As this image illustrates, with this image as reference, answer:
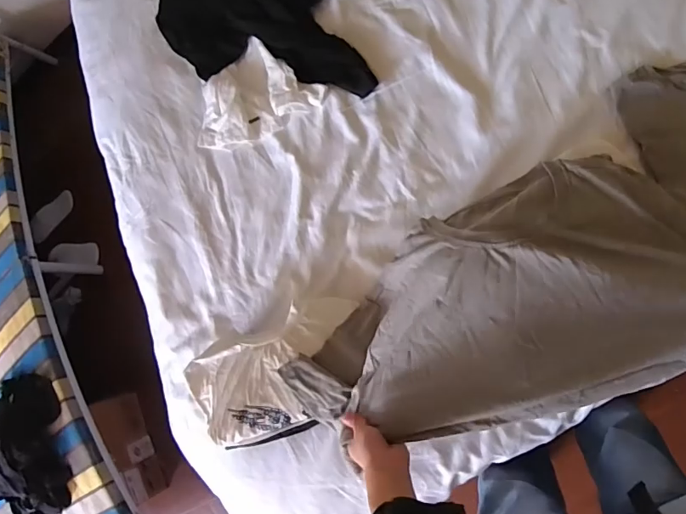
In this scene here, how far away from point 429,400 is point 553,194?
0.886 feet

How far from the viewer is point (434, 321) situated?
57.2 centimetres

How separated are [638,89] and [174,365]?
806 millimetres

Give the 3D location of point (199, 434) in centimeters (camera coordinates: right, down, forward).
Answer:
(-24.2, 27.3, 78.9)

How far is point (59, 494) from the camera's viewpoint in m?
1.12

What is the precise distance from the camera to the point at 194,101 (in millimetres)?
841

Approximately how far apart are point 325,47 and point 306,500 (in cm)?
67.3

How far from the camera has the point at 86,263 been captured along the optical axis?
61.24 inches

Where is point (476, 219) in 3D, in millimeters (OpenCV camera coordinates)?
(151, -43, 582)

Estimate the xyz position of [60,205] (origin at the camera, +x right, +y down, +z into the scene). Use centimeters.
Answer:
(-100.8, -20.2, 163.7)

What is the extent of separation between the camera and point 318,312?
0.70 m

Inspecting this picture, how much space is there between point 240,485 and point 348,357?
0.30 m

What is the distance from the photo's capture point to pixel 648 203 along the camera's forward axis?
1.732 ft

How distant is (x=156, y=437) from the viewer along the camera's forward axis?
1512mm

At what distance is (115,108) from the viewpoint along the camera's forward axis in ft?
2.97

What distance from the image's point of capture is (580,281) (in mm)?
507

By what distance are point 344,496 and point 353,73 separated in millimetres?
611

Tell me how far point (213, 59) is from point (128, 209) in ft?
0.95
